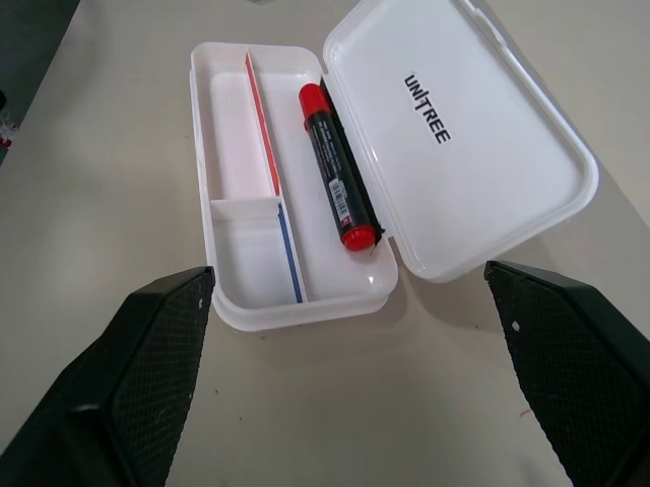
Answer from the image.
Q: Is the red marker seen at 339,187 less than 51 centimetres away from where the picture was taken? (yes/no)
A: Yes.
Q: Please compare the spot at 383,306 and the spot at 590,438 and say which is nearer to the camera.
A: spot at 590,438
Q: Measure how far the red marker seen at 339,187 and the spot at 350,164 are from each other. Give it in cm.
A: 1.8
